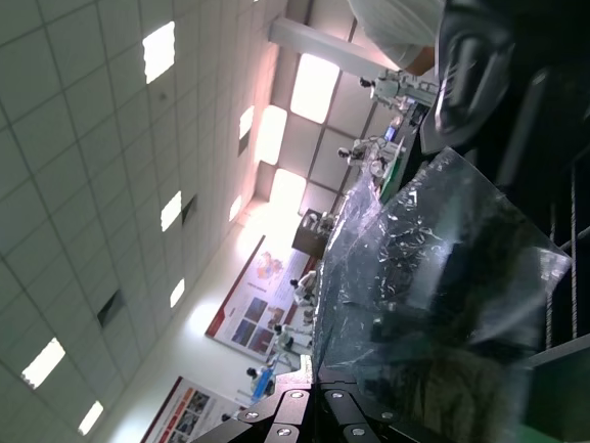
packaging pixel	(433, 274)
